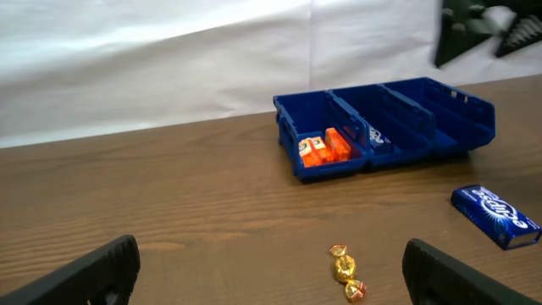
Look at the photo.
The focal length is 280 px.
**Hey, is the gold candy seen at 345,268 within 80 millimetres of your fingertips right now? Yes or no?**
No

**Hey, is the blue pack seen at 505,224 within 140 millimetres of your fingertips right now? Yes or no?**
No

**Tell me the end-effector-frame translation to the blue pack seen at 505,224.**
235 millimetres to the right; 115 millimetres down; 161 millimetres forward

